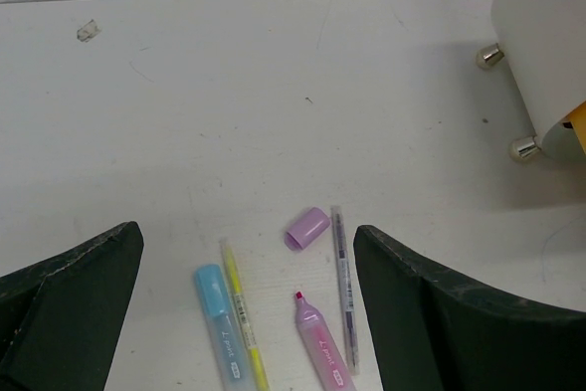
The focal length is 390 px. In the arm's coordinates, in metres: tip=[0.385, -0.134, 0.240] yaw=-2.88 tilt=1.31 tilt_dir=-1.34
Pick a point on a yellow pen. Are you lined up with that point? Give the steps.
Yellow pen: pixel (229, 259)
Going straight down, the gripper lands at: (229, 306)
Offset right in the image ≈ -0.002 m
Offset up in the image ≈ 0.044 m
Image right, in the arm's axes = (cos(yaw), sin(yaw)) = (cos(-2.88), sin(-2.88)) = (-0.966, -0.259)
Image up, in the arm's axes = (-sin(yaw), cos(yaw)) = (0.259, -0.966)
Move = offset right × image right + offset up × image up = -0.002 × (-0.966, -0.259) + 0.044 × (0.259, -0.966) = (0.013, -0.042) m
New position = tip + move = (0.385, -0.134) + (0.013, -0.042) = (0.398, -0.176) m
Distance to move = √(0.013² + (-0.042)²) = 0.044 m
Lined up (within 0.02 m)? 0.044 ≥ 0.02, so no
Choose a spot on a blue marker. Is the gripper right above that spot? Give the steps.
Blue marker: pixel (238, 379)
Going straight down, the gripper lands at: (229, 306)
Offset right in the image ≈ 0.009 m
Offset up in the image ≈ -0.057 m
Image right, in the arm's axes = (cos(yaw), sin(yaw)) = (cos(-2.88), sin(-2.88)) = (-0.966, -0.259)
Image up, in the arm's axes = (-sin(yaw), cos(yaw)) = (0.259, -0.966)
Move = offset right × image right + offset up × image up = 0.009 × (-0.966, -0.259) + (-0.057) × (0.259, -0.966) = (-0.023, 0.053) m
New position = tip + move = (0.385, -0.134) + (-0.023, 0.053) = (0.362, -0.081) m
Distance to move = √((-0.023)² + 0.053²) = 0.058 m
Lined up (within 0.02 m)? 0.058 ≥ 0.02, so no
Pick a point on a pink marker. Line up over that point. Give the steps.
Pink marker: pixel (330, 366)
Going straight down, the gripper lands at: (229, 306)
Offset right in the image ≈ 0.087 m
Offset up in the image ≈ -0.048 m
Image right, in the arm's axes = (cos(yaw), sin(yaw)) = (cos(-2.88), sin(-2.88)) = (-0.966, -0.259)
Image up, in the arm's axes = (-sin(yaw), cos(yaw)) = (0.259, -0.966)
Move = offset right × image right + offset up × image up = 0.087 × (-0.966, -0.259) + (-0.048) × (0.259, -0.966) = (-0.096, 0.024) m
New position = tip + move = (0.385, -0.134) + (-0.096, 0.024) = (0.289, -0.110) m
Distance to move = √((-0.096)² + 0.024²) = 0.099 m
Lined up before the move (within 0.02 m)? 0.099 ≥ 0.02, so no
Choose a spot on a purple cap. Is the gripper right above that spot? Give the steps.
Purple cap: pixel (312, 222)
Going straight down, the gripper lands at: (229, 306)
Offset right in the image ≈ 0.075 m
Offset up in the image ≈ 0.076 m
Image right, in the arm's axes = (cos(yaw), sin(yaw)) = (cos(-2.88), sin(-2.88)) = (-0.966, -0.259)
Image up, in the arm's axes = (-sin(yaw), cos(yaw)) = (0.259, -0.966)
Move = offset right × image right + offset up × image up = 0.075 × (-0.966, -0.259) + 0.076 × (0.259, -0.966) = (-0.053, -0.093) m
New position = tip + move = (0.385, -0.134) + (-0.053, -0.093) = (0.332, -0.227) m
Distance to move = √((-0.053)² + (-0.093)²) = 0.107 m
Lined up (within 0.02 m)? 0.107 ≥ 0.02, so no
